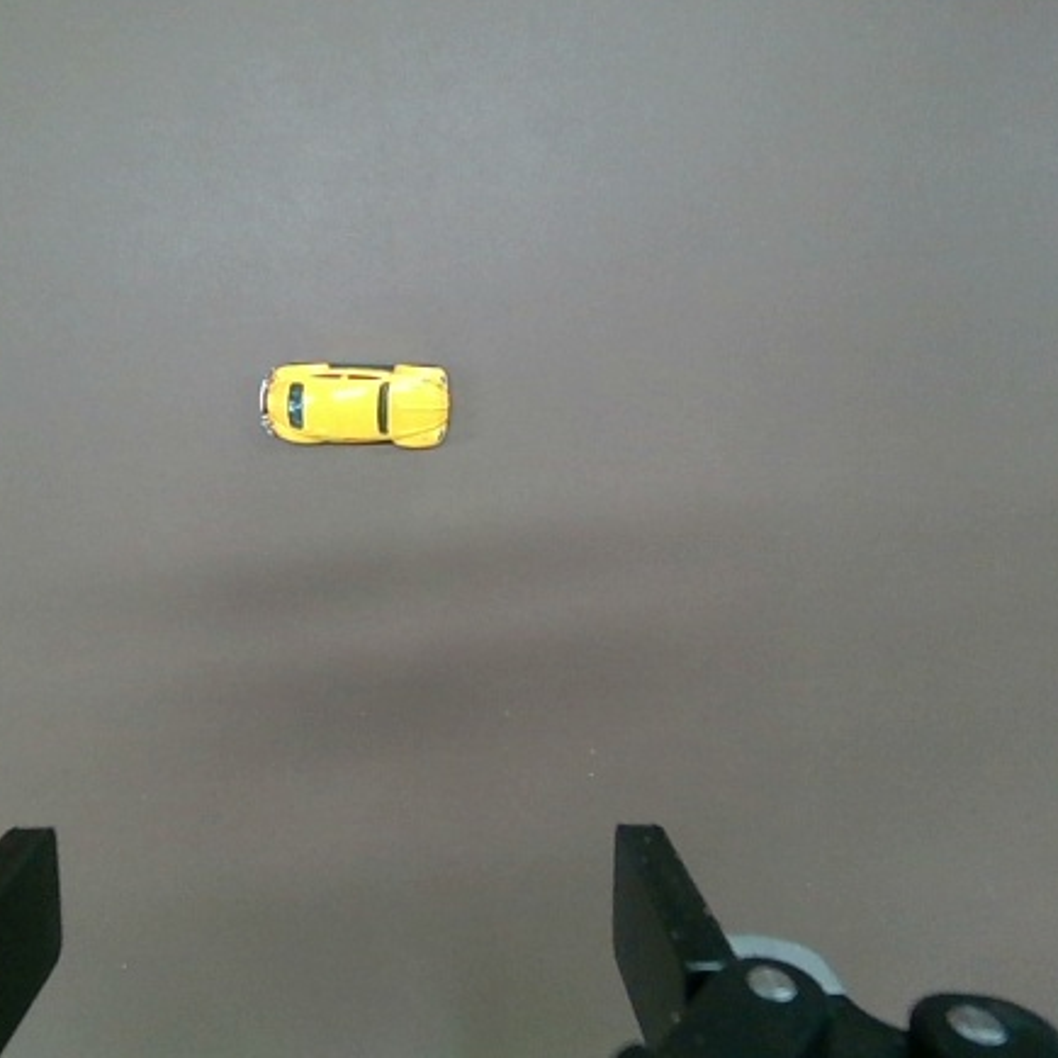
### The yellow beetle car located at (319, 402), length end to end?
Tip to tip, the yellow beetle car located at (319, 402) measures about 10.9 centimetres.

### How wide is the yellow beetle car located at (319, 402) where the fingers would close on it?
A gripper closing on the yellow beetle car located at (319, 402) needs an opening of about 4.7 centimetres.

